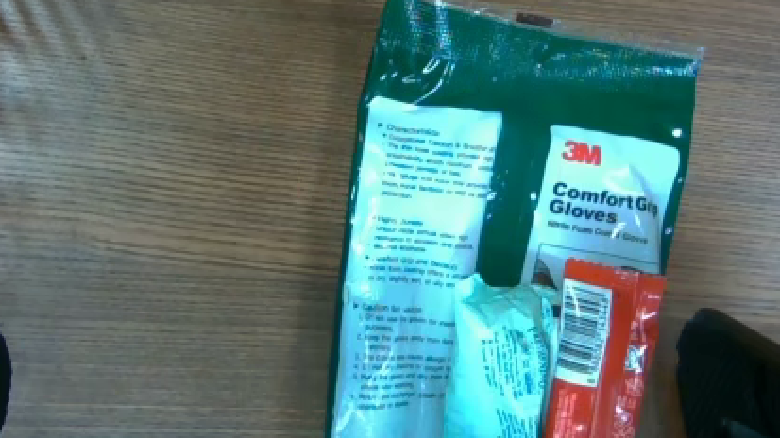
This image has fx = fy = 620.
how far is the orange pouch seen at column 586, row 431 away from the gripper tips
About 14.1 cm.
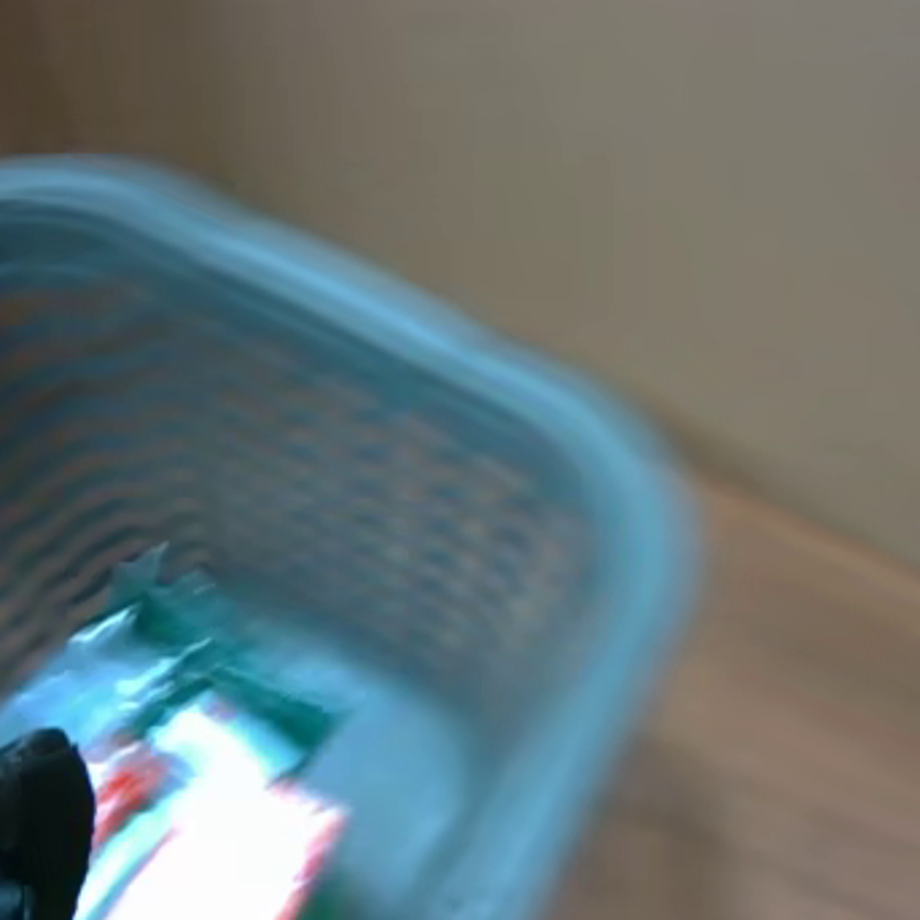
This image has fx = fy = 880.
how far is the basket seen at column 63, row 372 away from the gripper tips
About 36.4 cm.
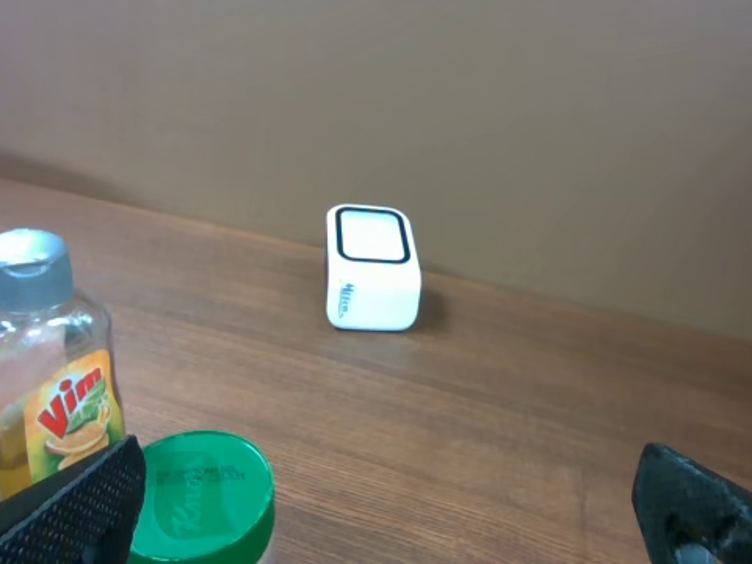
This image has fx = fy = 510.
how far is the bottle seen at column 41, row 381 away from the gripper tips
About 19.1 cm.
